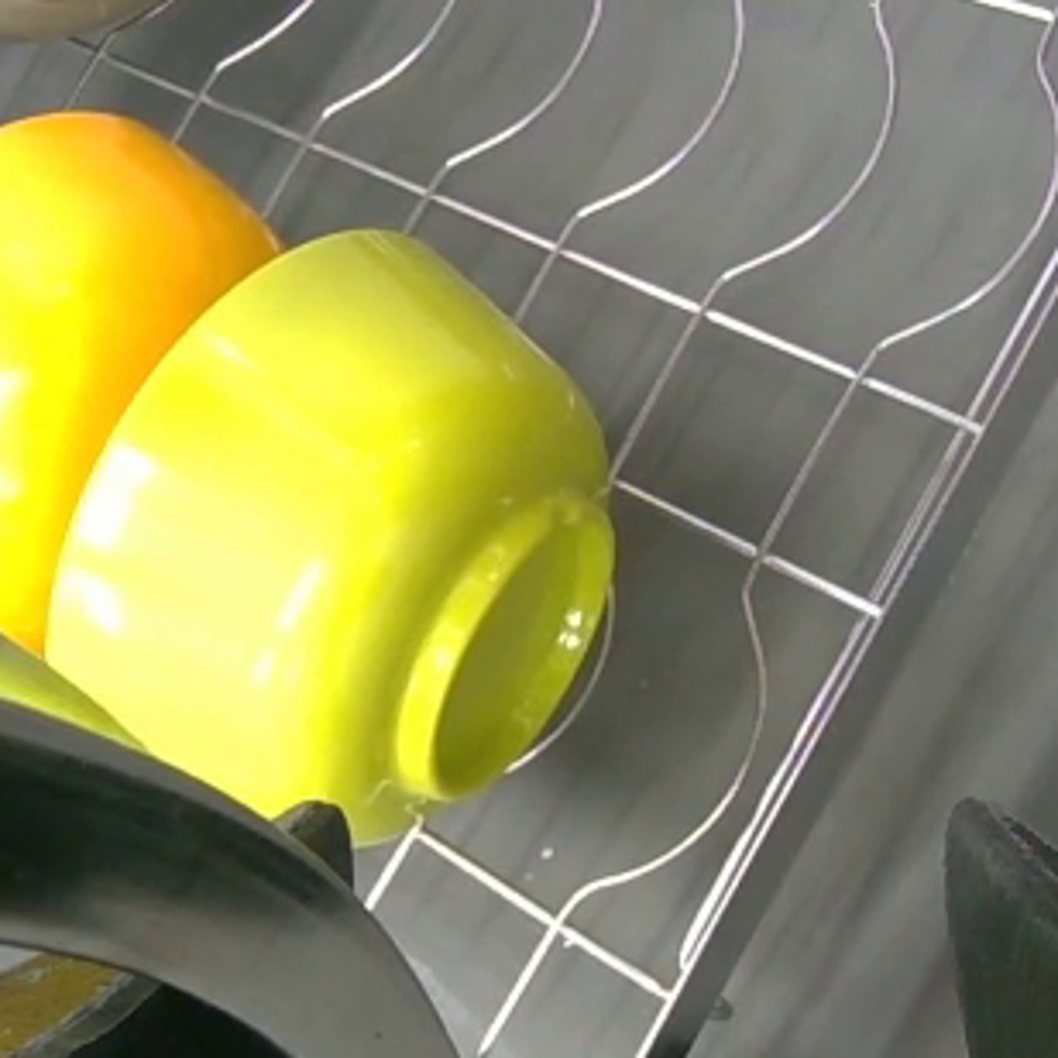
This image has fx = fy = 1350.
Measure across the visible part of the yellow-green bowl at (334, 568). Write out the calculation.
Real size ~ 8.7 cm
Edge pixels: (147, 386), (552, 710)
Apparent size = sqrt((552 - 147)**2 + (710 - 386)**2) = 519 px
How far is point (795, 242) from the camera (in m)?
0.33
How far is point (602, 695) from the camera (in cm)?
31.8
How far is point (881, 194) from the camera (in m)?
0.32
